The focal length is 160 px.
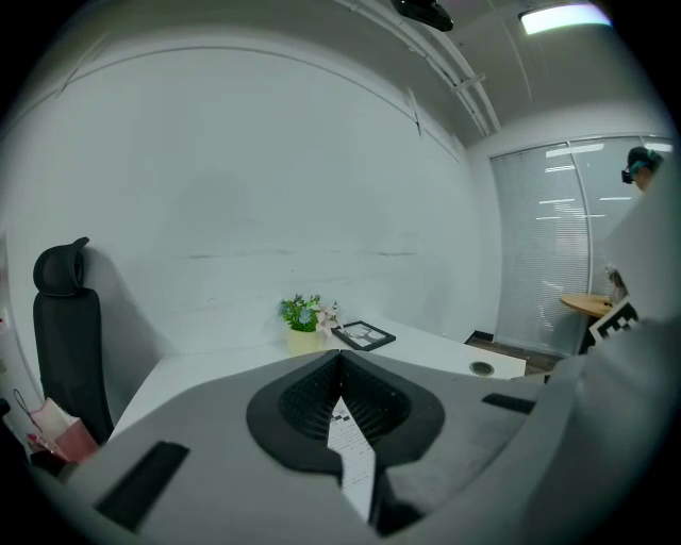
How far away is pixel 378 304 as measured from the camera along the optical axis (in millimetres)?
757

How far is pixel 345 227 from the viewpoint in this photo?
648mm

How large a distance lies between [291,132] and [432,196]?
3.279ft

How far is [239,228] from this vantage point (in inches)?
17.92

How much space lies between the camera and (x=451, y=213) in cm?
117.3

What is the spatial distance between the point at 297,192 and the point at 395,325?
66.2 centimetres

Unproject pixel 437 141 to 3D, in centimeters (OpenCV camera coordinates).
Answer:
(93.4, -125.2, 113.1)

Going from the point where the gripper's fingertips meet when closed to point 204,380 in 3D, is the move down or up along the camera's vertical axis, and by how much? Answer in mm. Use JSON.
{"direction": "down", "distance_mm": 219}

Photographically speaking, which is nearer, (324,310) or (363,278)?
(324,310)

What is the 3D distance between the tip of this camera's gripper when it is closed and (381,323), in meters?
0.630

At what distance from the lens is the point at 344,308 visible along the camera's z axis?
0.660 m

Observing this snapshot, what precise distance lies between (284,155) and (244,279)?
0.471 m

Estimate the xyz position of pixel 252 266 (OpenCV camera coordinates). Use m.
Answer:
(-0.279, -0.019, 0.481)

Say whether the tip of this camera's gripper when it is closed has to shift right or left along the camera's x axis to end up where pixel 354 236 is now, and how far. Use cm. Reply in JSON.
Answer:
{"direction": "right", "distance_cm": 5.8}

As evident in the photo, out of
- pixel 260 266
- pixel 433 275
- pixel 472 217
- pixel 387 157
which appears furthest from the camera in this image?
pixel 472 217

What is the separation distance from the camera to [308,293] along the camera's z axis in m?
0.579

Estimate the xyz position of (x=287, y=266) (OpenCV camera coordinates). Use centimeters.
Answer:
(-17.8, -2.1, 53.9)

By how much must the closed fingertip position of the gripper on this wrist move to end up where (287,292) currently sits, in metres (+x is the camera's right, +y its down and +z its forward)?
(-0.187, 0.015, 0.432)

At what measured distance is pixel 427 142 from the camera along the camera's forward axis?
1.018 meters

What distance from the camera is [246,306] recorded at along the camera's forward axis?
474 mm

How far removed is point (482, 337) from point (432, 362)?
2.197 metres

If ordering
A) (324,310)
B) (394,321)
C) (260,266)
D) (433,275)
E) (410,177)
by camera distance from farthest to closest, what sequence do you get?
(433,275), (410,177), (394,321), (260,266), (324,310)

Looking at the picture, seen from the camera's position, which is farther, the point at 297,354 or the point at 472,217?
the point at 472,217

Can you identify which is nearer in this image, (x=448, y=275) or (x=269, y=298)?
(x=269, y=298)

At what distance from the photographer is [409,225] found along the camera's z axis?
33.88 inches

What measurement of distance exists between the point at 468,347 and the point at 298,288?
60.4cm

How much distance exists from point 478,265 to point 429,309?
50.67 inches
